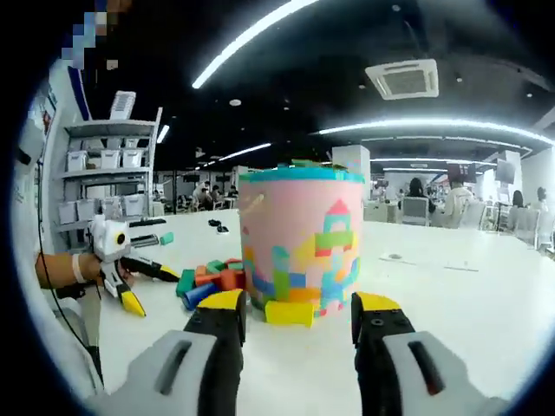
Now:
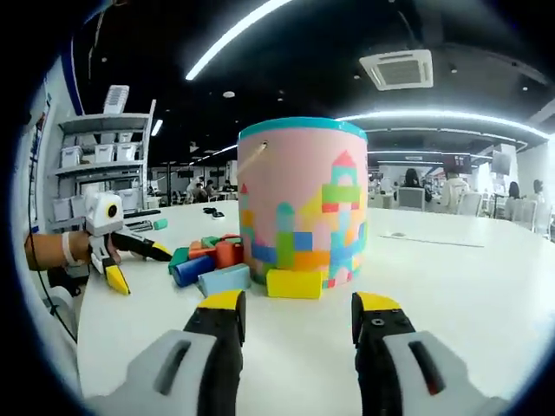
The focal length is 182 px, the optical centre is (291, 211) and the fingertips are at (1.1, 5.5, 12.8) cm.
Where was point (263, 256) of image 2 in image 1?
[262, 288]
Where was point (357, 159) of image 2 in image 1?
[352, 205]
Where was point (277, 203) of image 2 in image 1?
[274, 246]
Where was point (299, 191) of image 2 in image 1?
[294, 237]
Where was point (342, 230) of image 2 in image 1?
[333, 269]
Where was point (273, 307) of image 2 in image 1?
[271, 332]
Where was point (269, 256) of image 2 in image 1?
[267, 289]
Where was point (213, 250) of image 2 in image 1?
[218, 277]
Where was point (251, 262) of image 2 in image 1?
[253, 290]
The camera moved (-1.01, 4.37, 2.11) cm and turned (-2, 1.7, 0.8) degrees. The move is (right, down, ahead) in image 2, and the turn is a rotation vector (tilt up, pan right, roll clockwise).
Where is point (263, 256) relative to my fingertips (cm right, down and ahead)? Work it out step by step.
Match in image 1: (262, 288)
Lens distortion: too large to triangulate
Depth ≈ 20.7 cm
Right of the camera ≈ -3.3 cm
Down from the camera ≈ 5.4 cm
From the fingertips = (right, down, depth) − fingertips = (-3.3, 5.4, 20.7) − (1.1, 5.5, 12.8) = (-4.4, -0.1, 7.9) cm
Between the fingers? no
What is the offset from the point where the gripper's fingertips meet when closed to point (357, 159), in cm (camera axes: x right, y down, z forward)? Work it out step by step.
Match in image 1: (352, 205)
Lens distortion: too large to triangulate
Depth ≈ 20.1 cm
Right of the camera ≈ 7.9 cm
Down from the camera ≈ -6.2 cm
From the fingertips = (right, down, depth) − fingertips = (7.9, -6.2, 20.1) − (1.1, 5.5, 12.8) = (6.8, -11.7, 7.3) cm
Between the fingers? no
